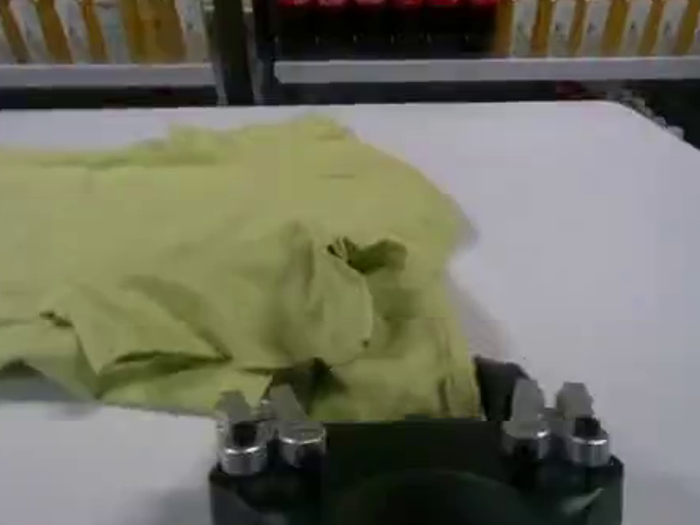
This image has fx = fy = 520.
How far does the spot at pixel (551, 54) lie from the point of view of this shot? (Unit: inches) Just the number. 40.1
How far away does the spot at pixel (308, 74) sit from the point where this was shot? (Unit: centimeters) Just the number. 101.8
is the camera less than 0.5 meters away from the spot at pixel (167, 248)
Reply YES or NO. YES
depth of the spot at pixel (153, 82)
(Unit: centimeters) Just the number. 102.8
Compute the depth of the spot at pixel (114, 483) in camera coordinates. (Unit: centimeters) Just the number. 18.9
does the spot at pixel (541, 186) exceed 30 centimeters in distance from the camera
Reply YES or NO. YES
